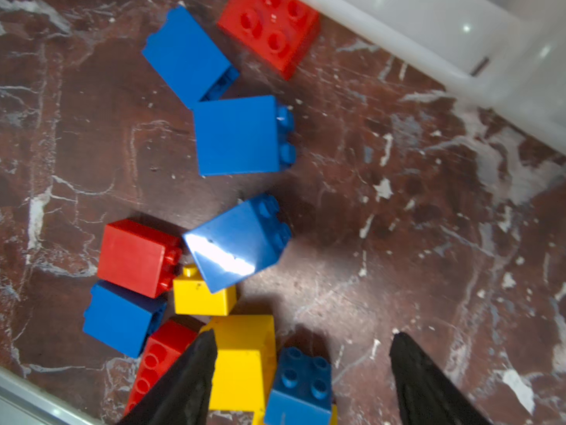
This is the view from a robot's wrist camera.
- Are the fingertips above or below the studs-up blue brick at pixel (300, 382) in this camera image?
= above
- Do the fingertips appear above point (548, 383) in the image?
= yep
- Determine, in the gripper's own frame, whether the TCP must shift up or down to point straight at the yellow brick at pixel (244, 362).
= down
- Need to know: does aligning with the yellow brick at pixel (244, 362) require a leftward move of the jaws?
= yep
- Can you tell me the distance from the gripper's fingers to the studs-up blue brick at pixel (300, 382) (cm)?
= 6.4
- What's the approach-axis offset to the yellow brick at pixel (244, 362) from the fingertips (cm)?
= 2.2
